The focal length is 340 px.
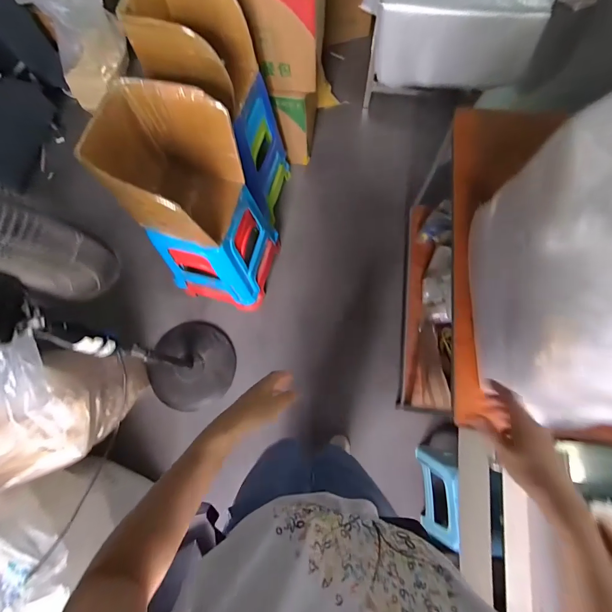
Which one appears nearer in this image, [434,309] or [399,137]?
[434,309]

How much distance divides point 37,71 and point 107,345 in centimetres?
191.9

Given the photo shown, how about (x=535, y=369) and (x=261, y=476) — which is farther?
(x=261, y=476)

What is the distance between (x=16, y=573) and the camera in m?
0.812

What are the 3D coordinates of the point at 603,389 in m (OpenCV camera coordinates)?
(0.425, 0.119, 0.485)

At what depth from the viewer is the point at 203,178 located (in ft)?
3.548

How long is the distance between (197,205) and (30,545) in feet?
3.421

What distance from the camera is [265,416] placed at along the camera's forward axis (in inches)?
18.88

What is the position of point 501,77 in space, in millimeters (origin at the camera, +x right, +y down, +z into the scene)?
(866, -1012, 1500)

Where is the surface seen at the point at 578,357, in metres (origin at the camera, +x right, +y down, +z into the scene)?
(0.400, 0.076, 0.499)

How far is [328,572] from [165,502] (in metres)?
0.238

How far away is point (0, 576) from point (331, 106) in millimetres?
2203

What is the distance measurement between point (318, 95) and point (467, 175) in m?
1.254

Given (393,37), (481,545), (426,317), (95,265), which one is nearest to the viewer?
(95,265)

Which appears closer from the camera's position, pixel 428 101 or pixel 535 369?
pixel 535 369

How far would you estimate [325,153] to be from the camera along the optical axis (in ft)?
6.690

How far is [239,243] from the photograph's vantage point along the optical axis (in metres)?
1.201

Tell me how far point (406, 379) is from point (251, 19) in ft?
4.770

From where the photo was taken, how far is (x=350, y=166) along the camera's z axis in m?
2.067

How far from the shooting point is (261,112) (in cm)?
125.0

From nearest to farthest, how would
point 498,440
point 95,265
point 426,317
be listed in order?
point 498,440 → point 95,265 → point 426,317

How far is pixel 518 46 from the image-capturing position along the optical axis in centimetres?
140.9

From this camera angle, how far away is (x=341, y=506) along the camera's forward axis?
1.833ft
